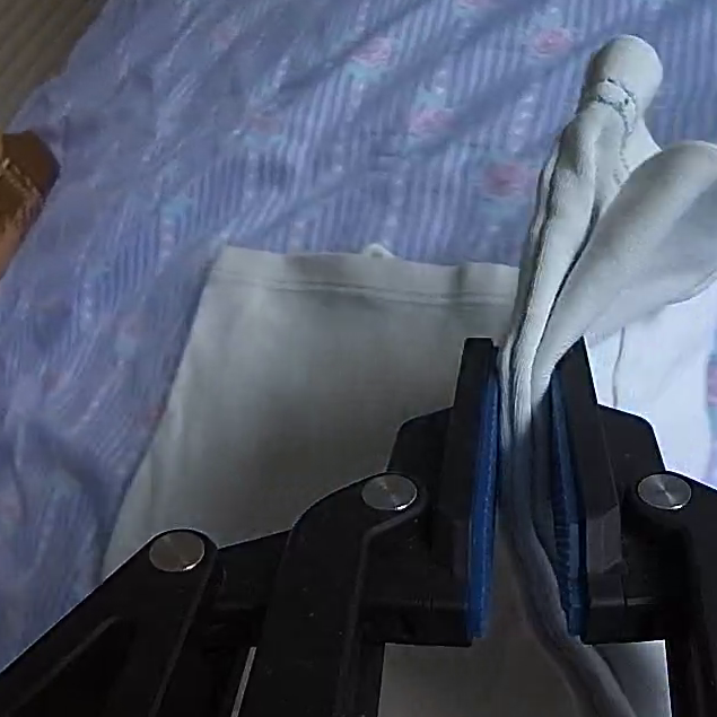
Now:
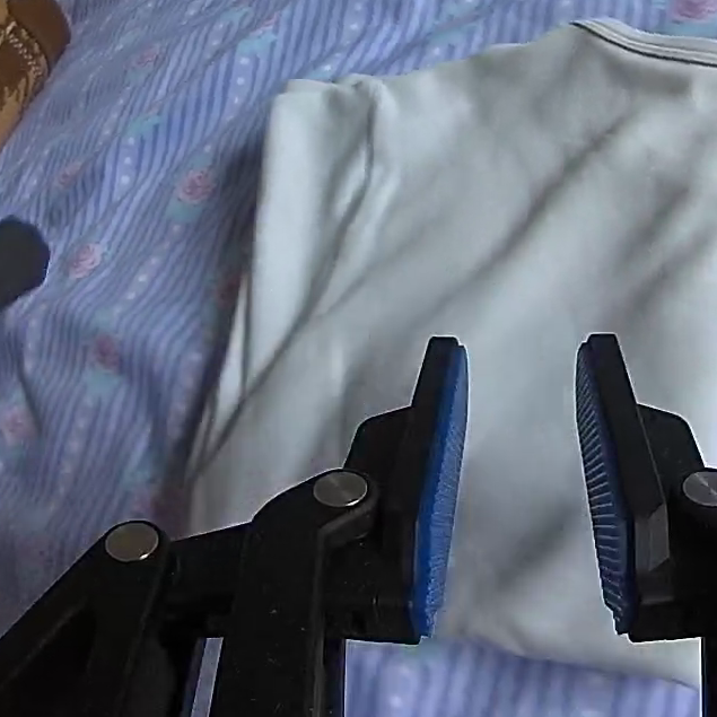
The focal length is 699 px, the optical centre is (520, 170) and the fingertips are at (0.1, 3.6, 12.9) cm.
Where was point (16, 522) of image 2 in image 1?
[6, 583]
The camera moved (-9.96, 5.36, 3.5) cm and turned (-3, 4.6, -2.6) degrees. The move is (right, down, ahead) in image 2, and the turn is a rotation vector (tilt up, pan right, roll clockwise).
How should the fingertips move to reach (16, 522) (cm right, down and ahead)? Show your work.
Match in image 1: (6, 583)
Lens distortion: too large to triangulate
Estimated depth: about 20.1 cm
Right of the camera: about -20.5 cm
Down from the camera: about 14.3 cm
Offset = (right, down, depth) - fingertips = (-20.5, 14.3, 20.1) - (0.1, 3.6, 12.9) = (-20.6, 10.7, 7.2) cm
Would the fingertips close on that exact spot? no
